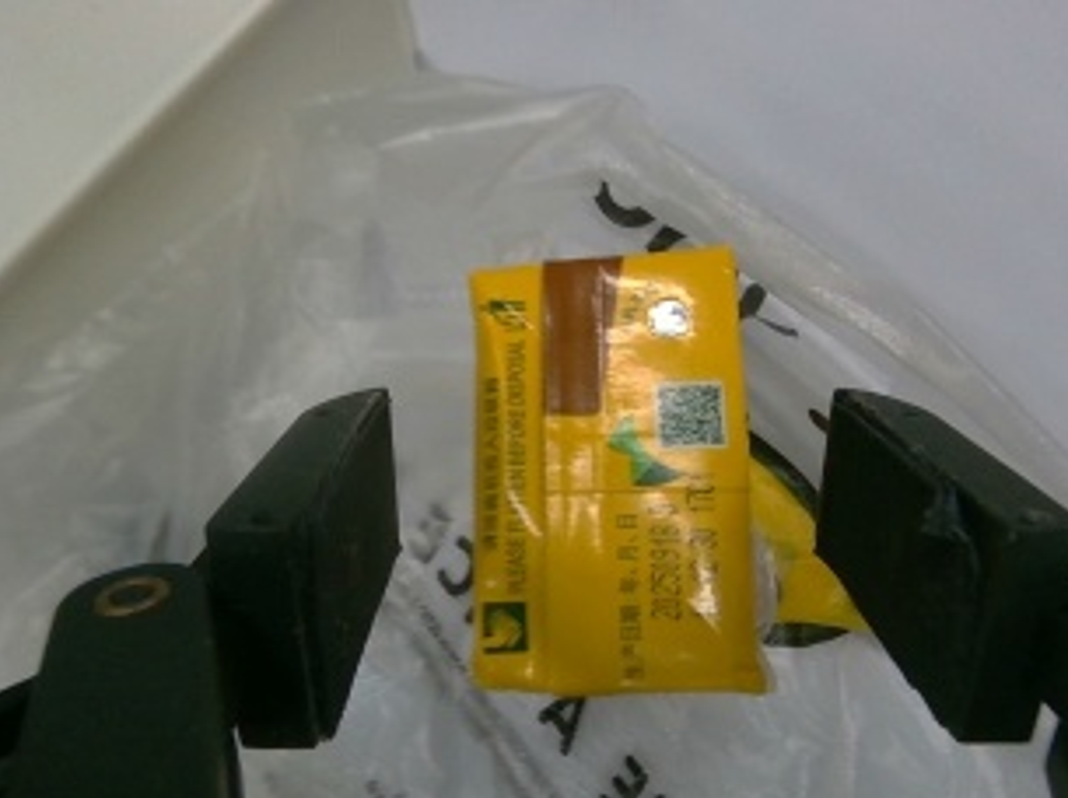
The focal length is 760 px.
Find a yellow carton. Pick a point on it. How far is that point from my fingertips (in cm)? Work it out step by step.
Where the fingertips would meet: at (626, 463), depth ≈ 11.2 cm
Yellow carton: at (611, 404), depth ≈ 10.8 cm
Forward = object depth - fingertip depth = 10.8 - 11.2 = -0.4 cm
Right of the fingertips ≈ -0.2 cm
Down from the fingertips ≈ -0.9 cm
Distance = sqrt(forward^2 + right^2 + down^2) = sqrt((-0.4)^2 + (-0.2)^2 + (-0.9)^2) = 1.0 cm
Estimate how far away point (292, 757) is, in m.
0.203
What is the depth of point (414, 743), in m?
0.202
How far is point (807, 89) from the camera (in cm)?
23.7
